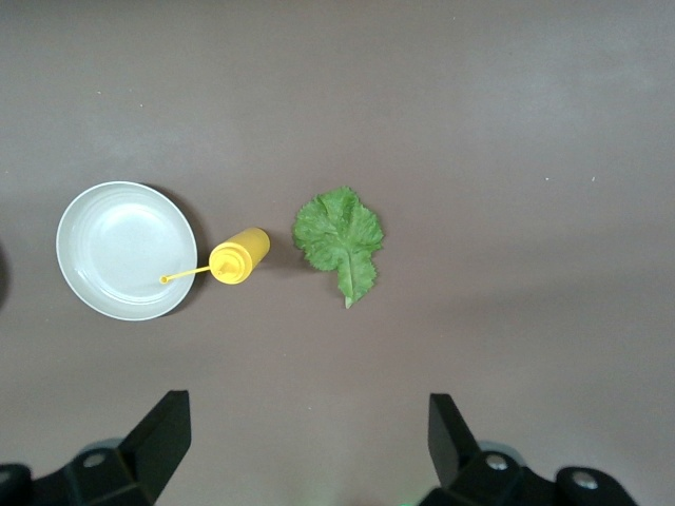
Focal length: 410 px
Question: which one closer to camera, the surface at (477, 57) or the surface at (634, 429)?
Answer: the surface at (477, 57)

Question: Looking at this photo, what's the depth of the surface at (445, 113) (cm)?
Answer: ~55.0 centimetres

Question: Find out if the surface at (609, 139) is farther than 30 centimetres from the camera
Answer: yes

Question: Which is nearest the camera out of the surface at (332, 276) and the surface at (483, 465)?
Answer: the surface at (483, 465)

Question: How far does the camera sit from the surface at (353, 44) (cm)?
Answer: ~53.4 centimetres

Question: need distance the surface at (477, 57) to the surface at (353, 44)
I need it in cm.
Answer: ~16.4 centimetres

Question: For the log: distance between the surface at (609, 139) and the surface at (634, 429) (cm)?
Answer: ~45.1 centimetres

